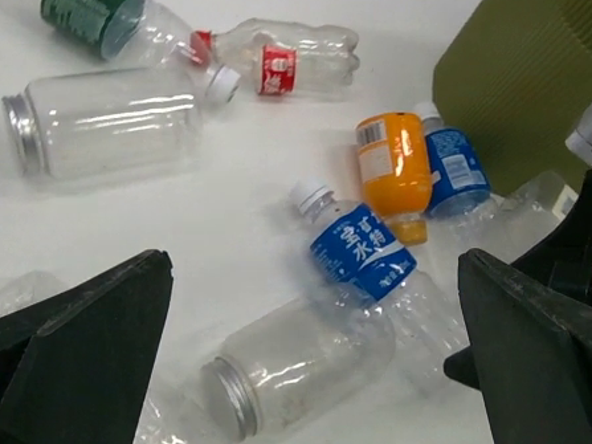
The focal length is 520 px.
**Question:** Taking the point at (583,245) as the closer one, how much farther is the point at (412,40) (centimeters)?
**Answer:** 31.2 centimeters

**Question:** How far is the point at (537,133) away from the point at (583,245) (centimeters)?
**Answer:** 18.8 centimeters

**Question:** I want to know how far the point at (103,60) is from the camera. [centimeters]
**Answer:** 45.1 centimeters

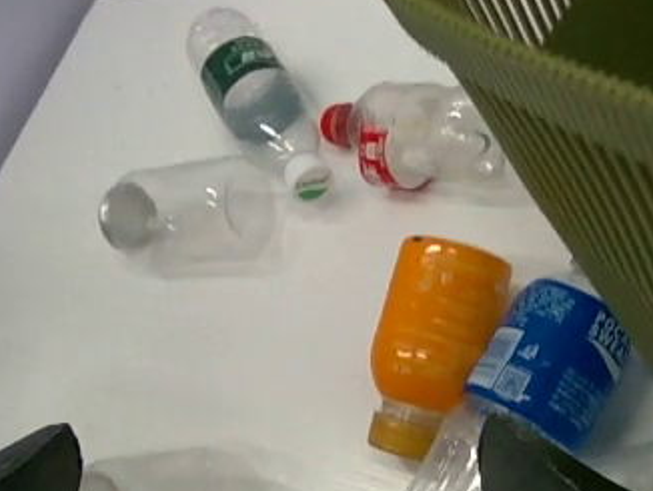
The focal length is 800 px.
**Question:** Taking the point at (433,267) as the closer one, how much farther is the point at (211,291) (centimeters)?
**Answer:** 17.6 centimeters

**Question:** How far is the point at (407,209) away from the point at (211,291) (centimeters)?
**Answer:** 16.2 centimeters

**Question:** I want to know how far the point at (111,81) is from the camera. [centimeters]
**Answer:** 83.3 centimeters

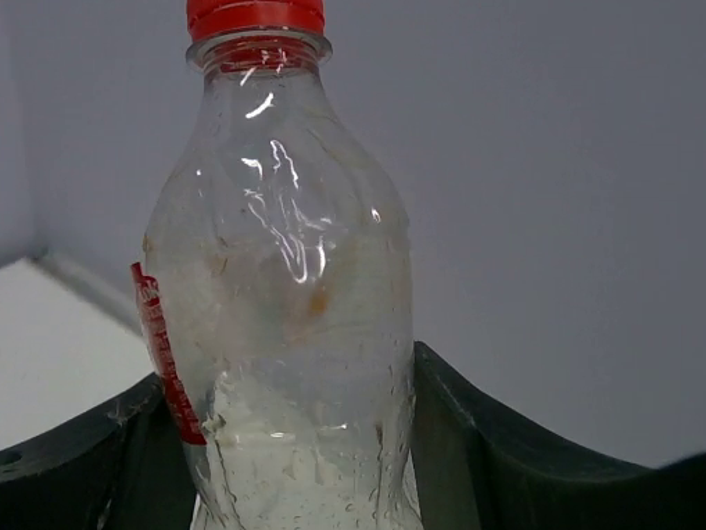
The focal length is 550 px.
**Question:** How far is the point at (666,22) away from the point at (494,298) (centimeters)?
**Answer:** 24.4 centimeters

**Question:** I want to know how far the point at (666,22) is from the camera. [centimeters]
**Answer:** 36.2 centimeters

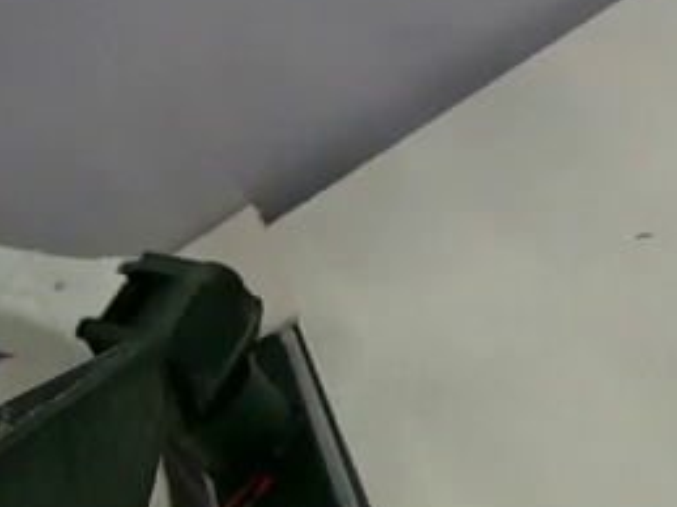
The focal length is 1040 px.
**Question:** How far is the point at (487,356) away from the point at (168,199) (centimeters)?
**Answer:** 37.8 centimeters

**Question:** I want to know how far the point at (124,288) is from the camera. [centimeters]
**Answer:** 60.2 centimeters

